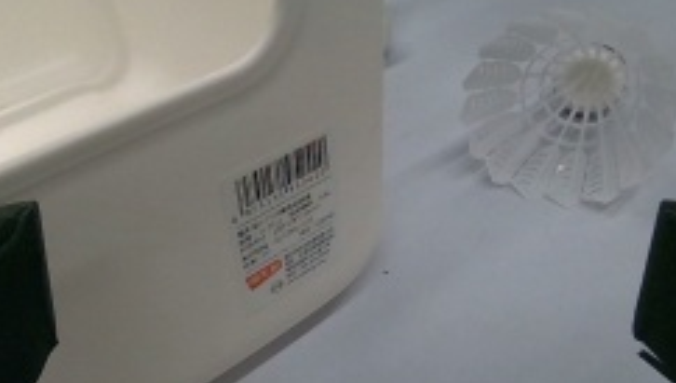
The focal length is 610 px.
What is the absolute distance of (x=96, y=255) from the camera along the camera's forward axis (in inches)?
4.29

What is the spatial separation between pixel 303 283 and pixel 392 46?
0.195m

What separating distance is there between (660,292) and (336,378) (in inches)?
3.55

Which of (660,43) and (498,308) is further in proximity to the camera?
(660,43)

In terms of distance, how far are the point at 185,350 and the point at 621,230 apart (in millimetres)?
140

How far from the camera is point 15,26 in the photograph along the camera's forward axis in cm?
29.7

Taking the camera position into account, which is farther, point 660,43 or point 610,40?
point 660,43

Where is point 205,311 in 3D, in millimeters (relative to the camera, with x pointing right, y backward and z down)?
(-30, -136, 27)

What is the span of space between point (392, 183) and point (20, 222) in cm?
16.3

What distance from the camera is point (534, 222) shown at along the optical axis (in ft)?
0.663

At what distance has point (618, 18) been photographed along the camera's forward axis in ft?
1.069

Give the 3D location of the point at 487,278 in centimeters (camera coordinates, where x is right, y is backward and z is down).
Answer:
(4.4, -18.4, 2.6)

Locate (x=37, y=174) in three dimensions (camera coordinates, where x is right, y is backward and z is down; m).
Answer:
(-0.048, -0.094, -0.003)

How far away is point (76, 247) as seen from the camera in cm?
10.5

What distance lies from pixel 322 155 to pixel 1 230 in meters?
0.081

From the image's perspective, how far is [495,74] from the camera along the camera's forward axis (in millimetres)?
207

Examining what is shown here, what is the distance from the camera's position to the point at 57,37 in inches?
12.16

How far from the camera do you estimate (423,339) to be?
0.167 m

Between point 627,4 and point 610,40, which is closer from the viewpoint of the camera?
point 610,40

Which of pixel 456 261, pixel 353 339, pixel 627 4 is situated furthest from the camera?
pixel 627 4

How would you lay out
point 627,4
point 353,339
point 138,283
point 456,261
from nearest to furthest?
point 138,283, point 353,339, point 456,261, point 627,4

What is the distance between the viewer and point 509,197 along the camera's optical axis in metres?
0.214

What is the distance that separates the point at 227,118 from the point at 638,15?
283mm
